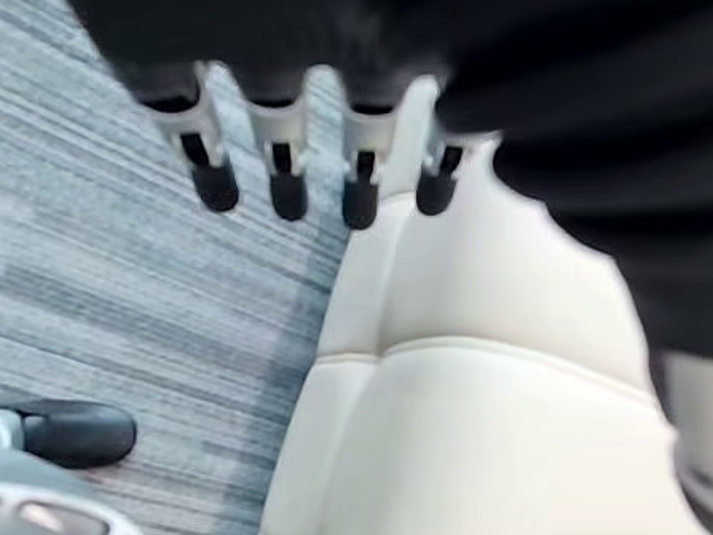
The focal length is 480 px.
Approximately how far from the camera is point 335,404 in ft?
1.418

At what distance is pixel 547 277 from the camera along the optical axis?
319 millimetres

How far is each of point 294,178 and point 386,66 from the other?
0.119 metres

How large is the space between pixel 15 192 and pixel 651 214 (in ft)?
1.937

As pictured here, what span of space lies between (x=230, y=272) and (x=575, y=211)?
52.8 cm

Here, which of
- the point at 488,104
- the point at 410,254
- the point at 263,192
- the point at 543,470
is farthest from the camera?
the point at 263,192

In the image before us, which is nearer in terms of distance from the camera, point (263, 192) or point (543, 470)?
point (543, 470)

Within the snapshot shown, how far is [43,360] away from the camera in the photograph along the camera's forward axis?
0.490 metres

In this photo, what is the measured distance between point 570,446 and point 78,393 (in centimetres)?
47.4

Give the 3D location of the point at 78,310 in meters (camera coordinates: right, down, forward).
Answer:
(-0.297, 0.047, 0.513)

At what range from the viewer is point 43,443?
0.453 metres

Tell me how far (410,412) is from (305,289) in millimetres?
330

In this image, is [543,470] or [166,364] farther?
[166,364]

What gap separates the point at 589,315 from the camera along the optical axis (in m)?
0.312

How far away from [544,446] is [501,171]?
0.238 m

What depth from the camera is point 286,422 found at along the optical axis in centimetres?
58.6

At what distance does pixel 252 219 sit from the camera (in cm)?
61.5

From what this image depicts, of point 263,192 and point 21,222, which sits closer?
point 21,222

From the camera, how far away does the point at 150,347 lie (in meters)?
0.536

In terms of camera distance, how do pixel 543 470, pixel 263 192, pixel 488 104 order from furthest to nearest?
pixel 263 192, pixel 543 470, pixel 488 104

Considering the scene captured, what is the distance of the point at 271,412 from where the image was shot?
58.0cm

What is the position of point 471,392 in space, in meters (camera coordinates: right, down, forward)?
(0.073, 0.080, 0.302)

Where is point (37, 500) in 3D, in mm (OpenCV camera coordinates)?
(-128, 93, 185)
